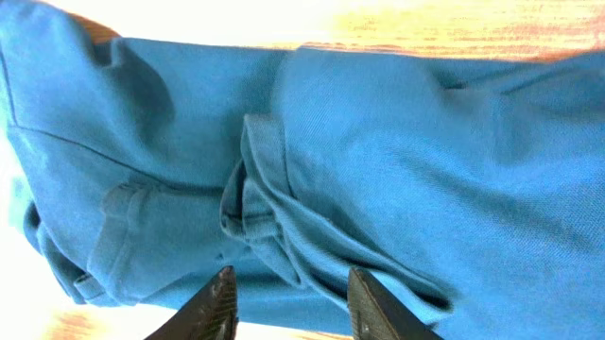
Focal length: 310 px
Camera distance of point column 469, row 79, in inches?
6.9 in
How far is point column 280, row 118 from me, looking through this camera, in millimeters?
171 mm
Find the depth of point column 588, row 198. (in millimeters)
137 mm
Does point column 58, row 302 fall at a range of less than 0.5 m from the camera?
Yes
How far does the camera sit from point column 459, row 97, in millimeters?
146 mm
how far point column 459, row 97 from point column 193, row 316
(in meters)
0.144 m
